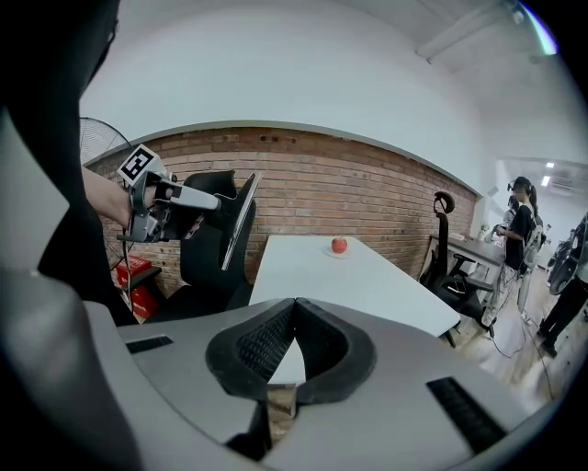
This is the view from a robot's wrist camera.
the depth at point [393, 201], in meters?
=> 1.030 meters
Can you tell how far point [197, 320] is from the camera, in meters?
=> 0.061 meters
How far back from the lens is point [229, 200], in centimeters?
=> 23.3 centimeters
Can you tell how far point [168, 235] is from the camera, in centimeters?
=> 20.3 centimeters
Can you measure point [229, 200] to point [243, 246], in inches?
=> 20.9 inches
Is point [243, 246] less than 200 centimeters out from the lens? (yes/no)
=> yes
